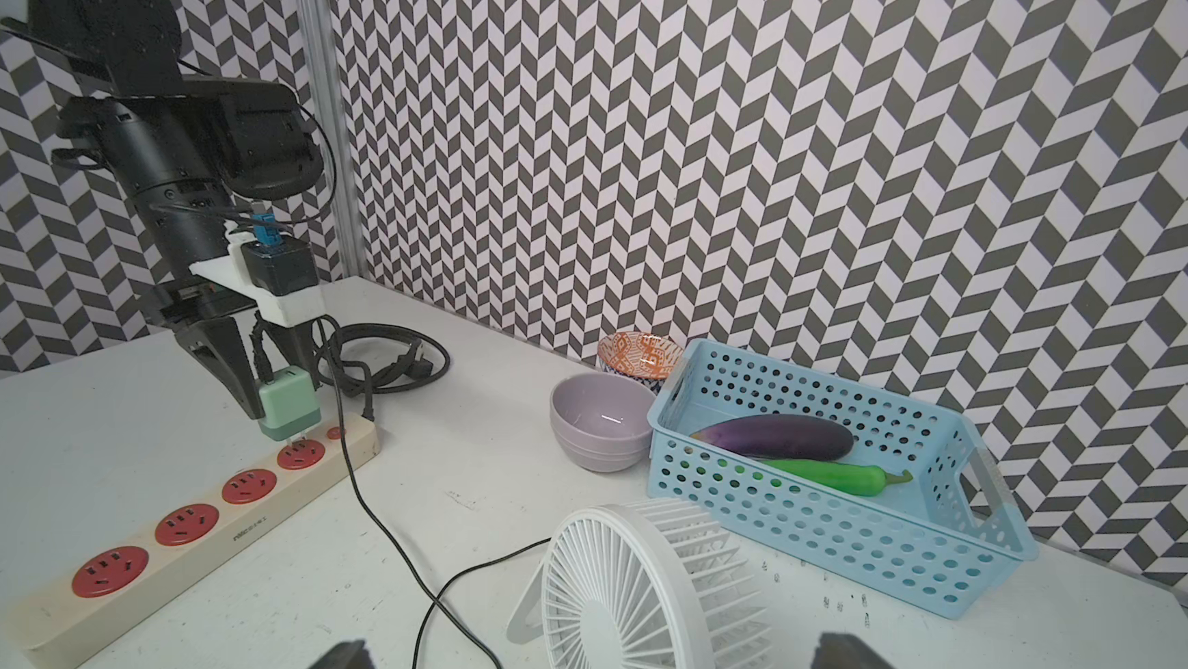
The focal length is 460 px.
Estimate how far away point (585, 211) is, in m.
0.590
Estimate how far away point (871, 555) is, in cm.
35.7
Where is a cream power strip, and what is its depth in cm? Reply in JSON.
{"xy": [252, 531], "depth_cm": 35.8}
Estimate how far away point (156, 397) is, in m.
0.490
